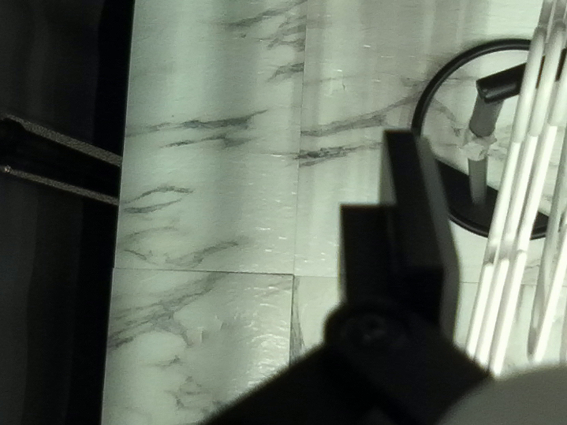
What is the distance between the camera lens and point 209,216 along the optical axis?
723mm

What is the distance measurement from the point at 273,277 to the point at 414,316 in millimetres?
596

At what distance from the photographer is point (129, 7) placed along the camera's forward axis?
0.798m

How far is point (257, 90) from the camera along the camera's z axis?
728 mm

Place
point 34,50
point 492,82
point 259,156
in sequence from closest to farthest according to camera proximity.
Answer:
point 492,82, point 259,156, point 34,50

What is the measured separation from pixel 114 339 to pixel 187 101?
209 mm

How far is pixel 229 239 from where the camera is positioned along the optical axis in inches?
28.20

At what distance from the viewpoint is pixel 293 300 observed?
0.698 metres

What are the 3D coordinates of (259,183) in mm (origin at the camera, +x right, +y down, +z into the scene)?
(-19, -24, 717)

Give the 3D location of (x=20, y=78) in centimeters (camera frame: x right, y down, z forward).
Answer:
(-23.7, -12.2, 78.9)

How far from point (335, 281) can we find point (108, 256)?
21.8 centimetres

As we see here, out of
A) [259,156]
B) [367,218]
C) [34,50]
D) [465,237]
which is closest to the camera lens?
[367,218]

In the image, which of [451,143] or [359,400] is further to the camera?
[451,143]

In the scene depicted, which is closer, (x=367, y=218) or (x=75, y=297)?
(x=367, y=218)

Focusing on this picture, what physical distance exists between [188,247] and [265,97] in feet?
0.463

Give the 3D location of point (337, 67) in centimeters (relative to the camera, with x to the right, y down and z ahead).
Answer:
(4.5, -12.1, 71.5)

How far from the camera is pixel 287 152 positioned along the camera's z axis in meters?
0.715

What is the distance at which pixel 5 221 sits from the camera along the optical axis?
2.583ft

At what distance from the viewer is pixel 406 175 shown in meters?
0.131

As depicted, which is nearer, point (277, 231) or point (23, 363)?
point (277, 231)

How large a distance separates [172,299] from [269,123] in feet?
0.545

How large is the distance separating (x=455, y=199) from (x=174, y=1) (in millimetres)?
300

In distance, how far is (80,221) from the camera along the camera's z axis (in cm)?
91.4
